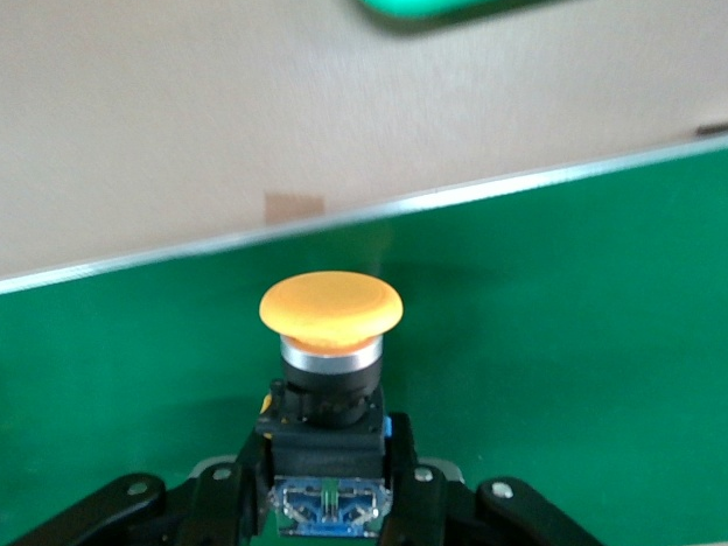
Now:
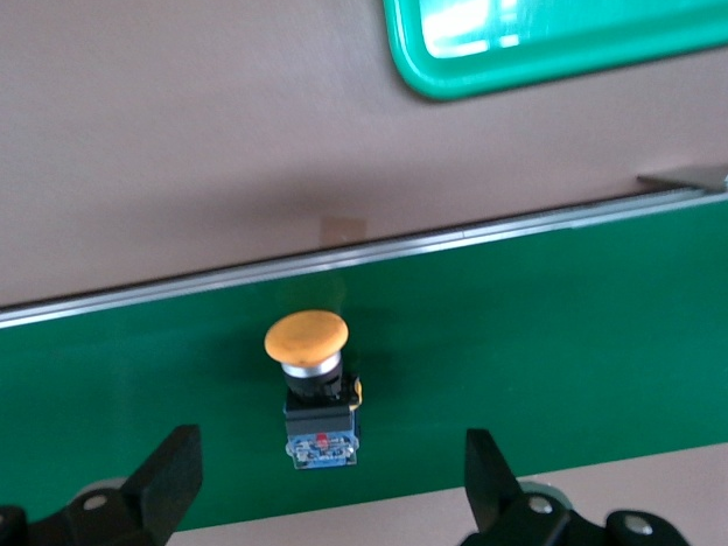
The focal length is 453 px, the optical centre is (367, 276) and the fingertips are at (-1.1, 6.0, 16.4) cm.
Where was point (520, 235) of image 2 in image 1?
[511, 191]
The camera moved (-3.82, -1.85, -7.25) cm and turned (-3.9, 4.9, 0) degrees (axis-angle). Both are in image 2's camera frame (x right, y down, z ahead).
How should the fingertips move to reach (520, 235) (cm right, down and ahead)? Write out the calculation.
In image 1: (511, 191)
Lens distortion: small
With the camera's turn undone = (511, 191) rotated by (3.9, -4.9, 0) degrees = (471, 161)
Shift in y = 161 - 235 = -74 px
Pixels from centre = 161 - 276 = -115 px
Depth = (focal length * move down - pixels from centre * move ahead) / shift = (453 * (-1.85) - (-115) * (-7.25)) / (-74) = (-838.05 - 833.75) / (-74) = -1671.8 / (-74) = 22.6 cm
Right of the camera = (x - centre x) * depth / focal length = (520 - 367) * 22.6 / 453 = 7.6 cm
Down from the camera = (y - centre y) * depth / focal length = (235 - 276) * 22.6 / 453 = -2.0 cm
Offset = (right, down, depth) - fingertips = (7.6, -2.0, 22.6) - (-1.1, 6.0, 16.4) = (8.7, -8.0, 6.2) cm
Would closing now pinch that exact spot? no
